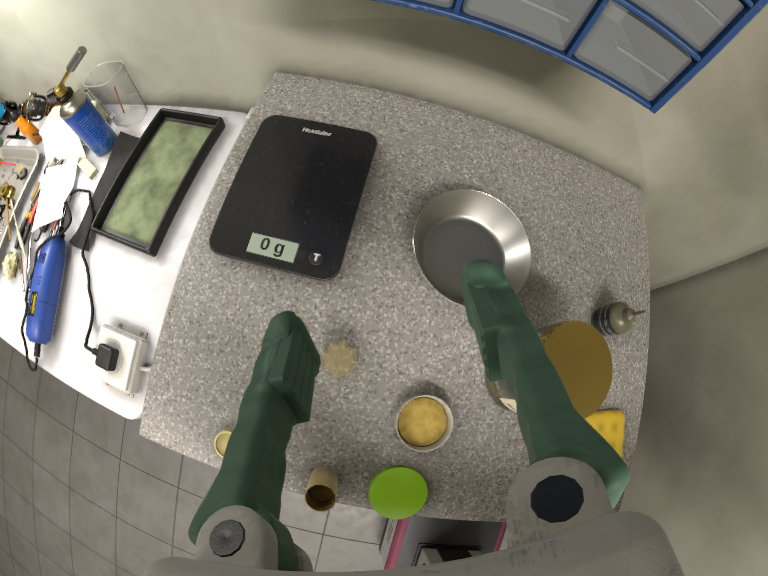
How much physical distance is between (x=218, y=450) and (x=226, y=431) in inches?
1.05

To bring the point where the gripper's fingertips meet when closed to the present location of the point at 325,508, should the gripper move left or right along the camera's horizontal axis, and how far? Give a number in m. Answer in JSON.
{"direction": "left", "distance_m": 0.058}

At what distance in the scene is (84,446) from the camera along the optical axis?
988mm

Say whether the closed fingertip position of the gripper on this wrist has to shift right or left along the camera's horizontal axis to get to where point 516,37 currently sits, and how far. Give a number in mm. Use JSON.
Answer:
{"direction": "right", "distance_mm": 103}

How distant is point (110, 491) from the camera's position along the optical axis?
960 mm

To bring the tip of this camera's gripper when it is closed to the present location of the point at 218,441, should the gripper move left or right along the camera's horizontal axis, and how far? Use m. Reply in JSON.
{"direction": "left", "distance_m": 0.187}

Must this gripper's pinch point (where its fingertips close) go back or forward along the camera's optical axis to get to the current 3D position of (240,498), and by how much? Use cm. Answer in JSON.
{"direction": "back", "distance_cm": 7.0}

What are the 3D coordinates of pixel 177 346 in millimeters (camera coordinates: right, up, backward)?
(-251, -71, -362)

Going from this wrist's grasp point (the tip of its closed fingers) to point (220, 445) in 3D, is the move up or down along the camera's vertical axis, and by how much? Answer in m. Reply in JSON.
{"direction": "down", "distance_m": 0.164}

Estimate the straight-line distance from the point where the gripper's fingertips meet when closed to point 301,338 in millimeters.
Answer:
34

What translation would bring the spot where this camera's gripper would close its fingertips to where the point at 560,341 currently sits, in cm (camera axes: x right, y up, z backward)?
(16.3, -3.7, -15.3)

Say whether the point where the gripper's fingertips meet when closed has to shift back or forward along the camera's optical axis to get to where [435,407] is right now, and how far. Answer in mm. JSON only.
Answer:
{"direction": "forward", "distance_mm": 234}

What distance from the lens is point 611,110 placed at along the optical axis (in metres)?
0.384

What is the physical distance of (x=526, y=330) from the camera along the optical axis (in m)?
0.089

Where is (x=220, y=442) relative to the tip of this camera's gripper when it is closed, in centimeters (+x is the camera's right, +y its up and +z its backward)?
(-18.4, -16.1, -19.4)

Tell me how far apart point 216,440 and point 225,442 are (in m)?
0.011

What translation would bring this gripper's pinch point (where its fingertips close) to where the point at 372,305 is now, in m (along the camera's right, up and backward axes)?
(-0.014, -0.008, -0.267)

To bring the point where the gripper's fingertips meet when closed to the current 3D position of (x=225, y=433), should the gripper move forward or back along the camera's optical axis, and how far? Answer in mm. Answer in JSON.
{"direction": "forward", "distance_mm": 197}

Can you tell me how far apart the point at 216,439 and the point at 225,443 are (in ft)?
0.037

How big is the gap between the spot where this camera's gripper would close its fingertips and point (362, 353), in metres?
0.261
